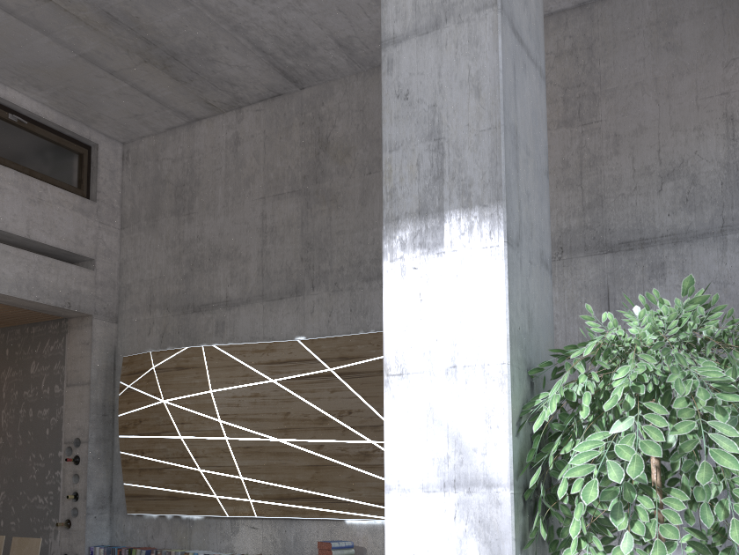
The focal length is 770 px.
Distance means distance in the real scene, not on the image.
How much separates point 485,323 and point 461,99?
27.7 inches

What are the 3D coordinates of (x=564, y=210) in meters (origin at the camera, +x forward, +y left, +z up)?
(5.82, -1.42, 0.48)

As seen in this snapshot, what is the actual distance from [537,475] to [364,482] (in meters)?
4.07

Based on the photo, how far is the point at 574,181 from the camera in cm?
584

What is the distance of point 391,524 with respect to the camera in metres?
2.26

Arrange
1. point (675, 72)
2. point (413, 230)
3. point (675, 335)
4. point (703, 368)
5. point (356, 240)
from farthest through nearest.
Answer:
point (356, 240)
point (675, 72)
point (413, 230)
point (675, 335)
point (703, 368)

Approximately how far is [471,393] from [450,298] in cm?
30

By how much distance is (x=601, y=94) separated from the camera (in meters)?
5.90

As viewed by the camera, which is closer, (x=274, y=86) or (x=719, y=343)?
(x=719, y=343)

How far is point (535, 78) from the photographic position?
278 centimetres

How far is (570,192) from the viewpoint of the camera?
5832 millimetres

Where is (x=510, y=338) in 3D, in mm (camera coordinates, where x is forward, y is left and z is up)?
(2239, -407, -177)

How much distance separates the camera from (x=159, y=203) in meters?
7.83

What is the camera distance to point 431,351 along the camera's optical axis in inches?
91.7

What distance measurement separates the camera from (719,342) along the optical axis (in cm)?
218

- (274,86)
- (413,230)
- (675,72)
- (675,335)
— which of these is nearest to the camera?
(675,335)

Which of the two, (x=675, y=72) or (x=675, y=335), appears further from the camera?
(x=675, y=72)

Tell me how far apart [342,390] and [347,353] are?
1.02 feet

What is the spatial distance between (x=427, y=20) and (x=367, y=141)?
4.20 meters

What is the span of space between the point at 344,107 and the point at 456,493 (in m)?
5.24

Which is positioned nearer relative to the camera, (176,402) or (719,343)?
(719,343)

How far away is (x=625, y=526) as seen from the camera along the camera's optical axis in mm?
1935

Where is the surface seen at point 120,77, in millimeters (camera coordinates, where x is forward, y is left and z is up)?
(6998, 2178, 1715)
